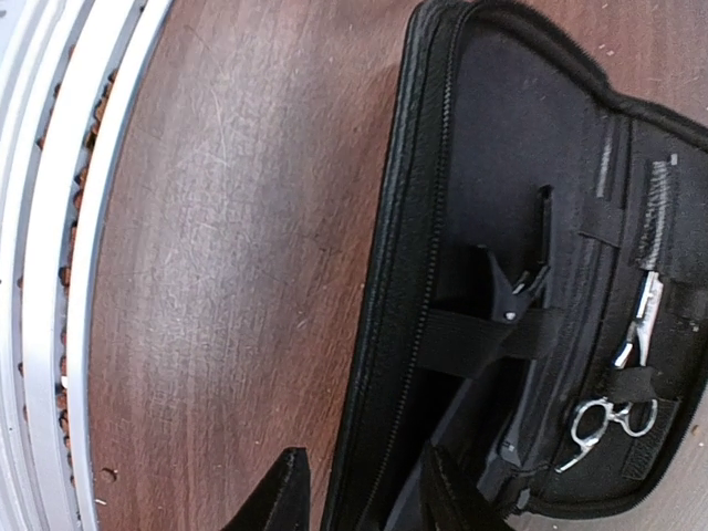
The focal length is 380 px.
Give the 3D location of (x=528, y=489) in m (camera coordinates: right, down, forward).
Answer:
(0.085, 0.114, 0.152)

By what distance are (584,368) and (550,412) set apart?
0.026m

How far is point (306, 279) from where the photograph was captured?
138 millimetres

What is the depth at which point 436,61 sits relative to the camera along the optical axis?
96 millimetres

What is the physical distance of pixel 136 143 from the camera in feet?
0.409

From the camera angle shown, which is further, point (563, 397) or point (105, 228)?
point (563, 397)

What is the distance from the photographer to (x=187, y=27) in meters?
0.120

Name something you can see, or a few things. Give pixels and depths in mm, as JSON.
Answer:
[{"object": "case", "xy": [498, 166], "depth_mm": 115}]

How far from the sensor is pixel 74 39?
0.113m

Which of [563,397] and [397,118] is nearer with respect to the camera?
[397,118]

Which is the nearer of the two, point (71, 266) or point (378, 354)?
point (378, 354)

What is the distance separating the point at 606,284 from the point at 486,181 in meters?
0.085

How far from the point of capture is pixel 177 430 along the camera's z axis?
0.142 meters

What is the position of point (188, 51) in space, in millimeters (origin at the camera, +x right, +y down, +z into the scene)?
(-67, -84, 121)

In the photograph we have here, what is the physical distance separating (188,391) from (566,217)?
170 millimetres

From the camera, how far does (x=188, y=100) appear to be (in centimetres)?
12.5

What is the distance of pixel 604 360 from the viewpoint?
150 mm

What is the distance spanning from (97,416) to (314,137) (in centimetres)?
16.0
